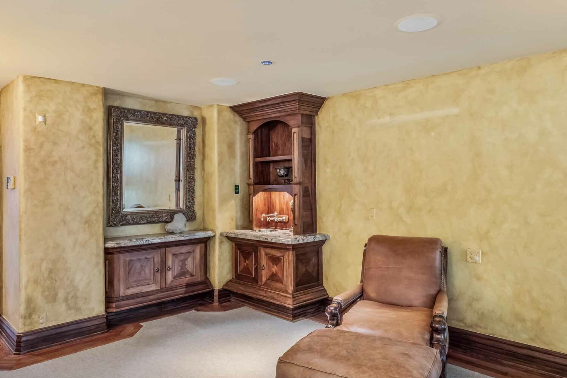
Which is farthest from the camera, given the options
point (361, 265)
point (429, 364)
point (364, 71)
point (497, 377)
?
point (361, 265)

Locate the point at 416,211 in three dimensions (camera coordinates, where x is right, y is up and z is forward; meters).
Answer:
(1.29, -0.22, 4.08)

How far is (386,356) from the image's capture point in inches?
94.0

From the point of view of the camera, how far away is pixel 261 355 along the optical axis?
12.1 ft

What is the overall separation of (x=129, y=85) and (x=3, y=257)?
213 centimetres

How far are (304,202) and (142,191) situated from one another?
1.90 m

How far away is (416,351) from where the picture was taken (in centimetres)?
246

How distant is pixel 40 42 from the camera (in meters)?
2.99

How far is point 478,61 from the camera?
3.48m

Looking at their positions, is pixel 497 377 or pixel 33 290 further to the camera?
pixel 33 290

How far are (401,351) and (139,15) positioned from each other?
2470mm

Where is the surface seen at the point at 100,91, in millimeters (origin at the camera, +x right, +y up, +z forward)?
(-1819, 975, 4329)

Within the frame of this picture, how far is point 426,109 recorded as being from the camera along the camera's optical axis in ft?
13.1

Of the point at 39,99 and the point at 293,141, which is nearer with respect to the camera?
the point at 39,99

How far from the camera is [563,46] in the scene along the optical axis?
10.1 feet

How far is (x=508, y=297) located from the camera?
137 inches

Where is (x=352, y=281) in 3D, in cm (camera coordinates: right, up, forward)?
(77, -102, 467)

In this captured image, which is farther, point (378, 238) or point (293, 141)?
point (293, 141)

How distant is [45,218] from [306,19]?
3.00 metres

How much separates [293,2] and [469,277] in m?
2.76

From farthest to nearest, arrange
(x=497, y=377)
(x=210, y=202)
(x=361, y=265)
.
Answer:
(x=210, y=202), (x=361, y=265), (x=497, y=377)

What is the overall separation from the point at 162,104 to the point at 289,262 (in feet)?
7.93

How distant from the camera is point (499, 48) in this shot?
312 centimetres
